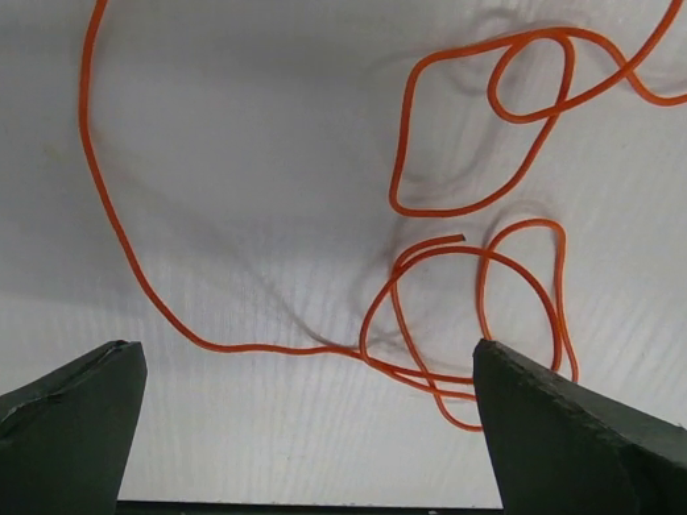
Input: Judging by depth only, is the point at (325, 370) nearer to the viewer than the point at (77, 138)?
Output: no
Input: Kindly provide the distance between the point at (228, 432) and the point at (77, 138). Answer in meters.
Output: 0.108
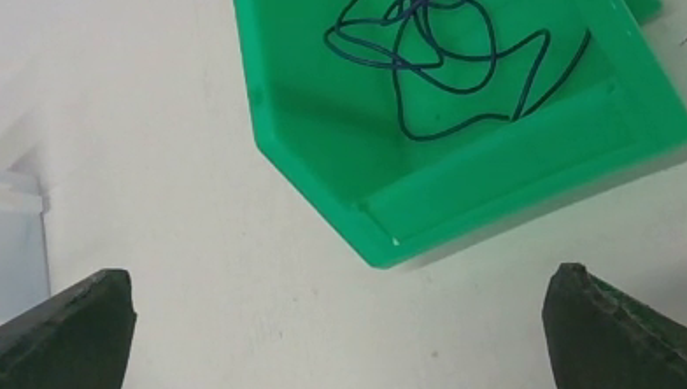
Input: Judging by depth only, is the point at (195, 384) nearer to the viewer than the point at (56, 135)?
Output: yes
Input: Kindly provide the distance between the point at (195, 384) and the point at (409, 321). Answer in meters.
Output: 0.132
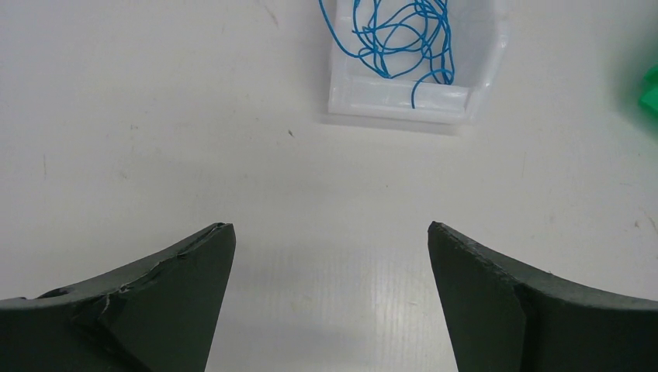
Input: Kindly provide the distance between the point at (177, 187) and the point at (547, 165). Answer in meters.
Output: 0.304
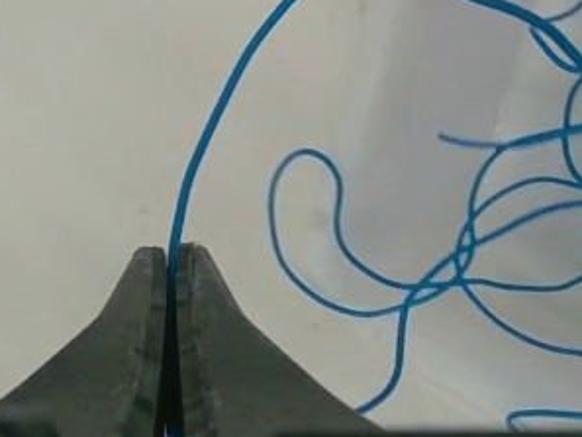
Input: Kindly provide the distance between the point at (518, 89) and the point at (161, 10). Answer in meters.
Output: 0.183
